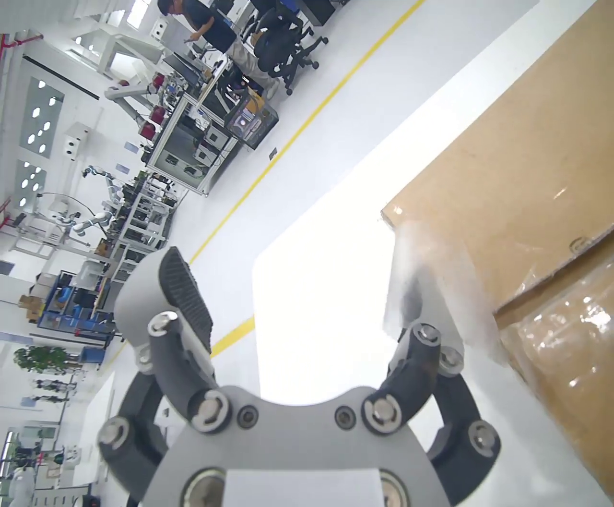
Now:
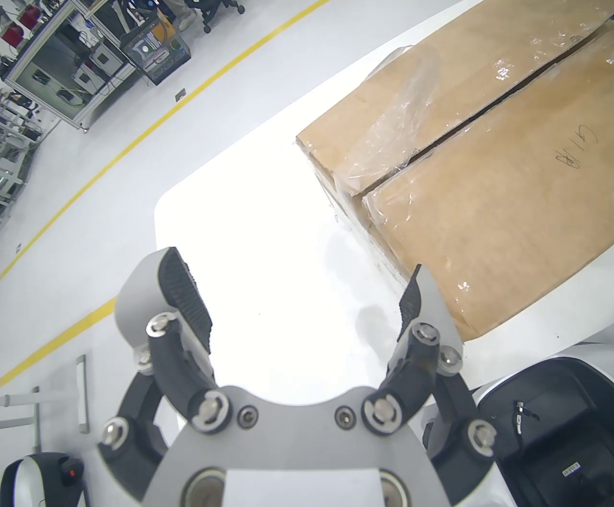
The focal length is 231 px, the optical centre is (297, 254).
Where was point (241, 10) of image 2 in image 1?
[315, 66]
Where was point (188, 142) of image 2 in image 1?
[281, 192]
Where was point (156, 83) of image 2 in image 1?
[254, 148]
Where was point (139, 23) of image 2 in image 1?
[236, 102]
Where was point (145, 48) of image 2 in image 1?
[242, 122]
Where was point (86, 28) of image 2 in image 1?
[199, 115]
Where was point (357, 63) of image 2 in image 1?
[446, 88]
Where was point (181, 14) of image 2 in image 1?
[267, 85]
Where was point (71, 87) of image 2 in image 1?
[193, 163]
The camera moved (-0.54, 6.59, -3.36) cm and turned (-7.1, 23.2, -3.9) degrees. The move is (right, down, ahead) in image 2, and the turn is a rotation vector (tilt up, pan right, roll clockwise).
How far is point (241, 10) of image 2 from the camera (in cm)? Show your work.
Same point in image 1: (315, 66)
Lens distortion: too large to triangulate
Depth ≈ 196.0 cm
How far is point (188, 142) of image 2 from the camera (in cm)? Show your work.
Same point in image 1: (281, 192)
Lens distortion: small
Without the rotation = (281, 192) rotated by (7.1, -23.2, 3.9) degrees = (182, 145)
Parallax in x = 182 - 188 = -6 px, too small to triangulate
Depth ≈ 166.7 cm
